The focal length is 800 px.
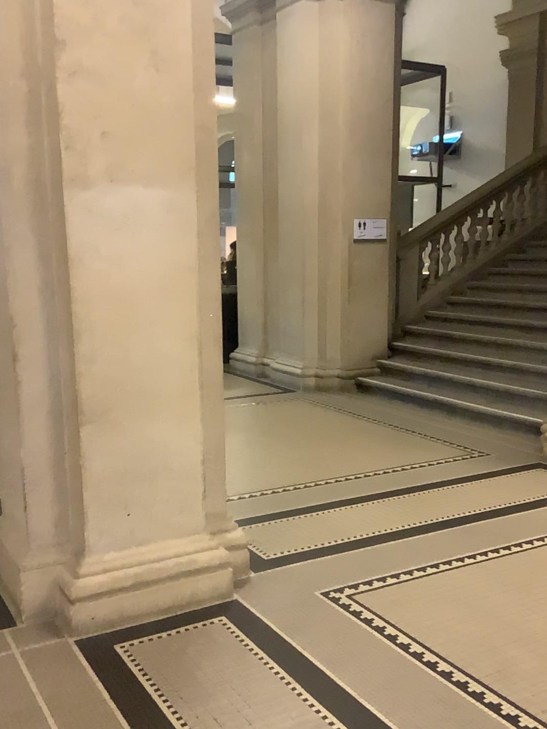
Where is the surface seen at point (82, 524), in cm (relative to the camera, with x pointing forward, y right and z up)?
(323, -77, -64)

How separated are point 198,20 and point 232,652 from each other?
248 centimetres

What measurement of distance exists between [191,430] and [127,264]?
740 mm

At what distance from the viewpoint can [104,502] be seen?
3279mm

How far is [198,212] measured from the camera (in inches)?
131

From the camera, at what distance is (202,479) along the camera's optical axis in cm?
355

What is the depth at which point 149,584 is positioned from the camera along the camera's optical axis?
333cm

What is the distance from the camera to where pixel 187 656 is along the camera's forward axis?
2.96 meters

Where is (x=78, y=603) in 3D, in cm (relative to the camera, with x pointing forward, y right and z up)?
(320, -78, -95)

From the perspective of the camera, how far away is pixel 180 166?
129 inches

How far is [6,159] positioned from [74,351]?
0.79 metres

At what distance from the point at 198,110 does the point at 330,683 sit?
2.26 meters

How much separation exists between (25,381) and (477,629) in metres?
2.06

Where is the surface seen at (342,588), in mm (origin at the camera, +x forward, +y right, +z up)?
(3536, 305, -1001)

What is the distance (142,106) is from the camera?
124 inches

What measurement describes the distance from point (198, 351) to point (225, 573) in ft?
3.24

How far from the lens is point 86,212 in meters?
3.10

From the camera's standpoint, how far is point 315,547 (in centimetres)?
403
